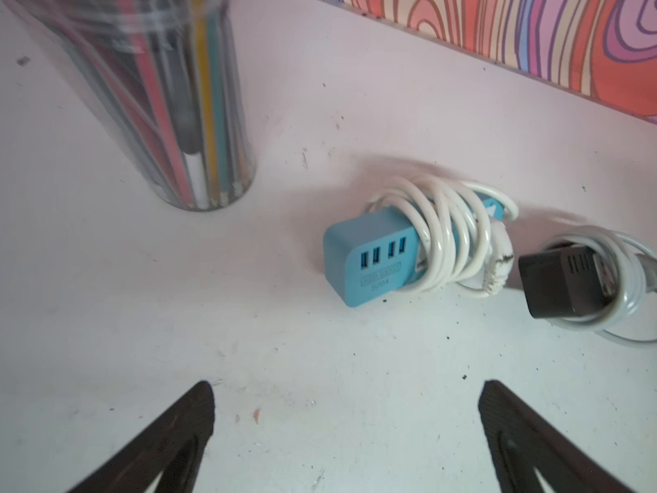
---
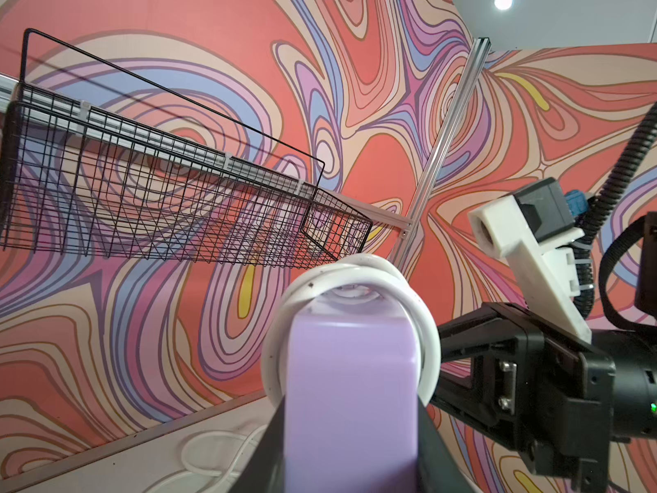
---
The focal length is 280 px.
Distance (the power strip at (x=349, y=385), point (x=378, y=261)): 5 centimeters.
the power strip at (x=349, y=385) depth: 7 centimeters.
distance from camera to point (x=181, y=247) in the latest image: 45 centimeters.
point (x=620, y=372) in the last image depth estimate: 14 centimeters.
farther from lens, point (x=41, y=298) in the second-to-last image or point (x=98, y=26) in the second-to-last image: Point (x=41, y=298) in the second-to-last image.
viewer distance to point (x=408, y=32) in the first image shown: 37 centimeters.
